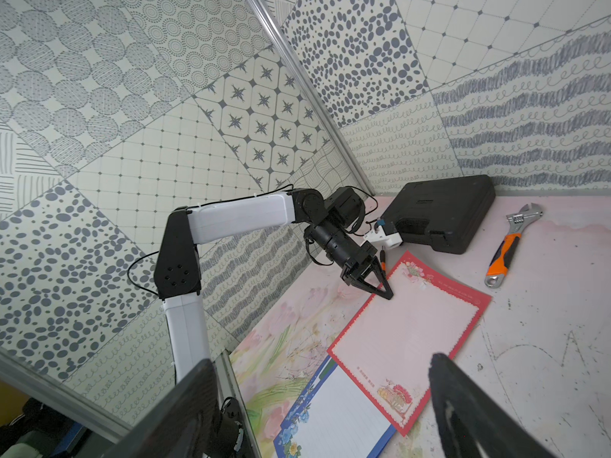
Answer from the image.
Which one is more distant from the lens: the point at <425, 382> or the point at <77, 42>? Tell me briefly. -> the point at <77, 42>
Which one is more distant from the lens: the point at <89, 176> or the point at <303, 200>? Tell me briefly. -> the point at <89, 176>
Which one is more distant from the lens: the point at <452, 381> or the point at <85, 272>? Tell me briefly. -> the point at <85, 272>
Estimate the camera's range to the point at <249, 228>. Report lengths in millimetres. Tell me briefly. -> Roughly 449 millimetres from the viewpoint.
